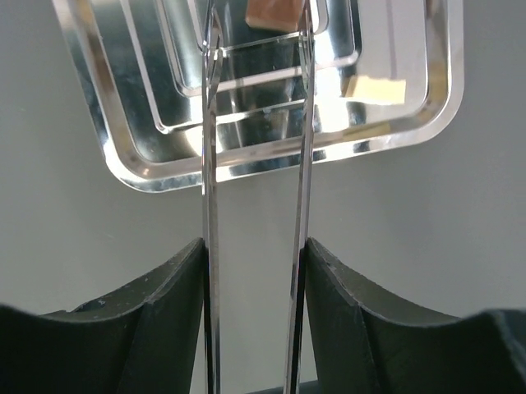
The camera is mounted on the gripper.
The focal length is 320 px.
Is the target, the steel tray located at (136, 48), left or right of where the fingers are? Answer: Left.
How far are the tips of the gripper jaws from the brown chocolate? Answer: 6.3 inches.
Tell me whether the jaws would still fall short of the steel tray once pushed 7.9 inches along their axis. Answer: No.
